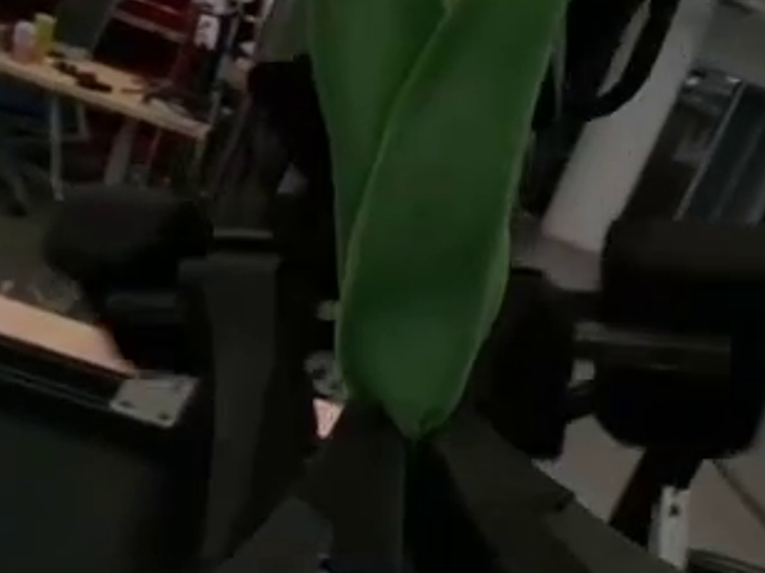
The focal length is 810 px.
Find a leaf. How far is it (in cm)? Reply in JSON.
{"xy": [428, 241], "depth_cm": 9.6}
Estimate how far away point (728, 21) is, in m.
5.044
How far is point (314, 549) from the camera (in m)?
0.065
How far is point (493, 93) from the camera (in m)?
0.093
